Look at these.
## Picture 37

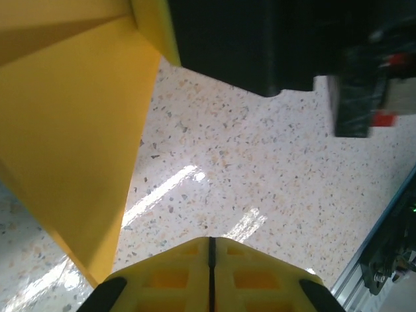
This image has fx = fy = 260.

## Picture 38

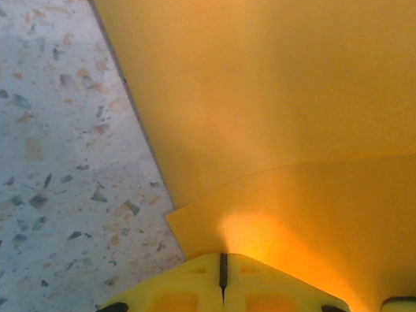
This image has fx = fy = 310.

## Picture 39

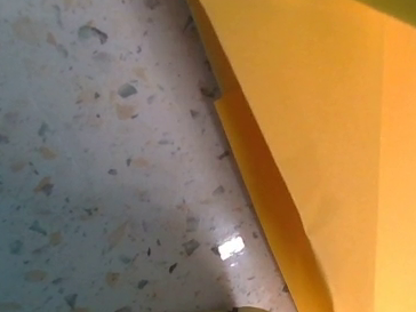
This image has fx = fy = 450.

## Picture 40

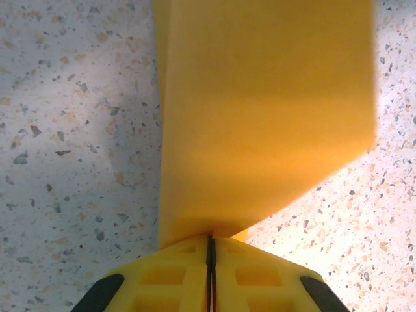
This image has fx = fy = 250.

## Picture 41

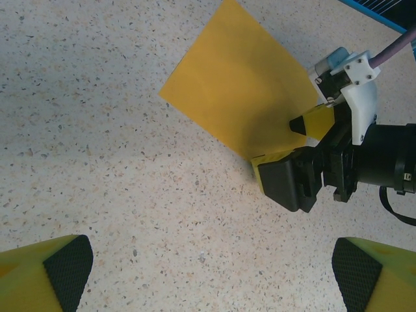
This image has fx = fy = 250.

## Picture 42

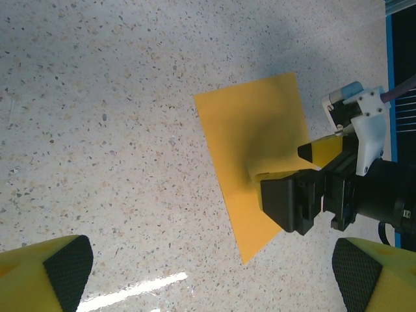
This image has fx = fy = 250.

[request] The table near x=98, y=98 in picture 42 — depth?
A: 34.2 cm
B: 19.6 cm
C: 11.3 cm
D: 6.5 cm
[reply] B
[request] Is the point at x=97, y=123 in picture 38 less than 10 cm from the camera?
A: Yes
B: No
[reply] A
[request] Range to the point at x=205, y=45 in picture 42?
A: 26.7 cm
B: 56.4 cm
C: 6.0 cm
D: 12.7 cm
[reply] A
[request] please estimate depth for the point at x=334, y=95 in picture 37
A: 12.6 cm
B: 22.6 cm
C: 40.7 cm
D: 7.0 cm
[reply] D
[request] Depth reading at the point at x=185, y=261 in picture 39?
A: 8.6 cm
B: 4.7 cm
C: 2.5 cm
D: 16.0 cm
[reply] A
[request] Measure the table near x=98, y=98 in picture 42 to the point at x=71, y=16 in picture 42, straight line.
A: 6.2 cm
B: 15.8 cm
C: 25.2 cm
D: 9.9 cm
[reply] A
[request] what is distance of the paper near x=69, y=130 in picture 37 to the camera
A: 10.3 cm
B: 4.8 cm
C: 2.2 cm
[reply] A
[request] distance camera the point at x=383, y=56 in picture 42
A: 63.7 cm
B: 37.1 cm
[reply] A
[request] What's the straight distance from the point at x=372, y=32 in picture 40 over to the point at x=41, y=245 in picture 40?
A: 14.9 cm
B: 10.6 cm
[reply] A
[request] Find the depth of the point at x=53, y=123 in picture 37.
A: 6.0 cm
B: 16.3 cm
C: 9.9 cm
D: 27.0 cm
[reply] C
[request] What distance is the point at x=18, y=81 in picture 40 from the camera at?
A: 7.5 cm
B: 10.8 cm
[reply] A
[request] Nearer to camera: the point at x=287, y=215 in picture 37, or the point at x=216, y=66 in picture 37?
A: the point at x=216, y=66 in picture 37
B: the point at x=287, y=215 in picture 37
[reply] A
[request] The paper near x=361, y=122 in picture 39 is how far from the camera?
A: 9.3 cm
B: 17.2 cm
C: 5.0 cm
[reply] A
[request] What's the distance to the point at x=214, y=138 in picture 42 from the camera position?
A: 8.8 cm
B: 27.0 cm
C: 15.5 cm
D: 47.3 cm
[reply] B
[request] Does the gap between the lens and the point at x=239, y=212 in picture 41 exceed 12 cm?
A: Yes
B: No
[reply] A
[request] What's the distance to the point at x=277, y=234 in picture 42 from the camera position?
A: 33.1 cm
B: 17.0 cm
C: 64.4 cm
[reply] A
